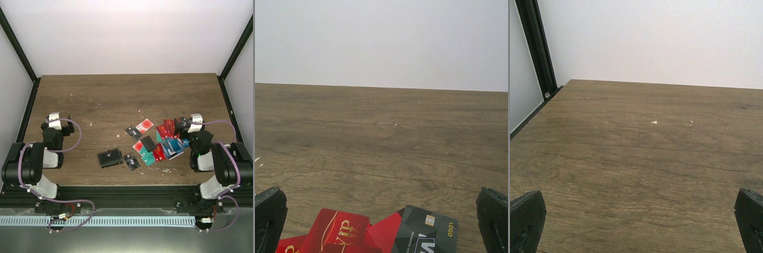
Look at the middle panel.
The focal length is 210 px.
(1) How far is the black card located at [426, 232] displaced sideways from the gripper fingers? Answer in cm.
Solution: 4.5 cm to the right.
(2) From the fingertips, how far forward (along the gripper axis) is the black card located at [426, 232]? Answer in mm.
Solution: 66 mm.
